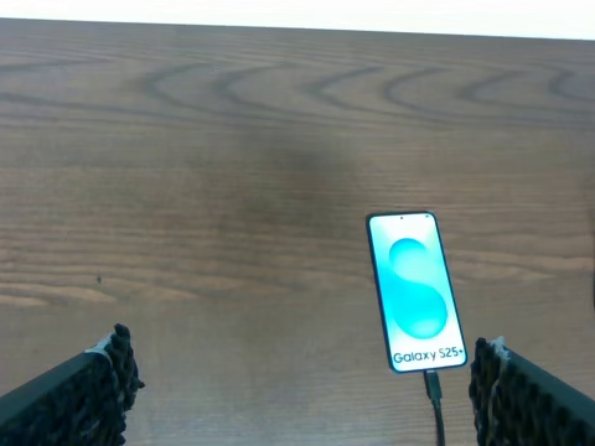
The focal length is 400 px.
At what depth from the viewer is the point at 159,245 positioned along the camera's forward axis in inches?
15.62

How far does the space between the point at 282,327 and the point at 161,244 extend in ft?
0.467

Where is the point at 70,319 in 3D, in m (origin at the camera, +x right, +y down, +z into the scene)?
(-0.203, 0.086, 0.363)

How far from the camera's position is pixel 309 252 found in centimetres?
40.9

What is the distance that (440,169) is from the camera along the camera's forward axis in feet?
1.519

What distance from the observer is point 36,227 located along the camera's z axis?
0.393 meters

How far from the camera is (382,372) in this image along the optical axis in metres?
0.369

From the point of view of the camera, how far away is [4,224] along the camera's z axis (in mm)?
390

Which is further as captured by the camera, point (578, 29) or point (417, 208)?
point (578, 29)

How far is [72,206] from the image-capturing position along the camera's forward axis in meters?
0.404

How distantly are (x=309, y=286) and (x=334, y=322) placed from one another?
0.042 m

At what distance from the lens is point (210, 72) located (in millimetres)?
486

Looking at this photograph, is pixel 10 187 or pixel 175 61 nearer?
pixel 10 187

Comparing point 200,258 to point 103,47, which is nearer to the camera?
point 200,258

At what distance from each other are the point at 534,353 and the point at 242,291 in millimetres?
294

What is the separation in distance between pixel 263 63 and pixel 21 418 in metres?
0.491

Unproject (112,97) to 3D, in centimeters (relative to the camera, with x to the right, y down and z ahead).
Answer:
(-21.0, -14.2, 45.9)
